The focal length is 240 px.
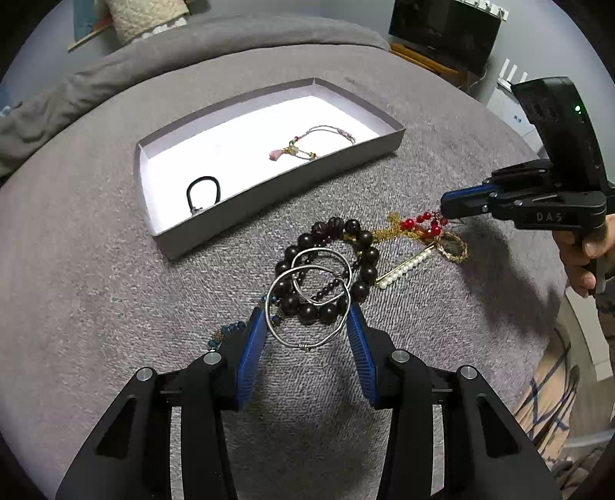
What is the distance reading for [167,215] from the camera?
203mm

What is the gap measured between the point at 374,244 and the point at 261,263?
97mm

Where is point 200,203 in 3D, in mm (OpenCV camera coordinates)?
(-105, -49, 211)

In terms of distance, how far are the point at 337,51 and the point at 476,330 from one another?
0.788m

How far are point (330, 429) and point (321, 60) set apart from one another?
707 millimetres

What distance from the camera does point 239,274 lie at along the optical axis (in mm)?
185

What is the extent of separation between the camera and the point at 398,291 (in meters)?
0.177

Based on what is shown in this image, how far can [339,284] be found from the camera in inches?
7.36

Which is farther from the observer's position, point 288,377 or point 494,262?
point 494,262

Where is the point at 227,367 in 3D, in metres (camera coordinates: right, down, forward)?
(-0.029, 0.041, 0.075)

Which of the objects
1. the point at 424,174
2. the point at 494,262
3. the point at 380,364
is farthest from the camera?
the point at 424,174

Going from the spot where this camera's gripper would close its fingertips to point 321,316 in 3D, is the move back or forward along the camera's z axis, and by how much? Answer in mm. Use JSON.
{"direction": "forward", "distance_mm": 35}

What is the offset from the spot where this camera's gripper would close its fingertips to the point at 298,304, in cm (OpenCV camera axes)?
(-0.7, 0.1, 3.8)

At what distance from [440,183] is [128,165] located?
419 mm

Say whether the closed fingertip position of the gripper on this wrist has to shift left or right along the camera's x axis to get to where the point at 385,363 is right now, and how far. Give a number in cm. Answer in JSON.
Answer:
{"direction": "right", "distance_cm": 2.8}

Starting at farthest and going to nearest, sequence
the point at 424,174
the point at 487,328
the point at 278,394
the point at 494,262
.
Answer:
the point at 424,174
the point at 494,262
the point at 487,328
the point at 278,394

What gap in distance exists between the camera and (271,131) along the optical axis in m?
0.274

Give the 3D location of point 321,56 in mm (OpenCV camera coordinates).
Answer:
(39, -543, 483)

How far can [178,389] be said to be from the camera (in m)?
0.065

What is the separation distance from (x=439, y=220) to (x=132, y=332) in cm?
29.1

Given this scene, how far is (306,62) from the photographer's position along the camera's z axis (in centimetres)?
44.3

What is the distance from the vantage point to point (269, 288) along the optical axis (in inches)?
6.58

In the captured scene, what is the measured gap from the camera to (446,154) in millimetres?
284

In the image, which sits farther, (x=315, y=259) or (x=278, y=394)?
(x=315, y=259)

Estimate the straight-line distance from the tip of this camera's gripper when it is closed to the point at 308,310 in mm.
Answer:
33

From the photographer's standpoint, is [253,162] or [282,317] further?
[253,162]

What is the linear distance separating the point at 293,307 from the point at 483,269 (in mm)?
195
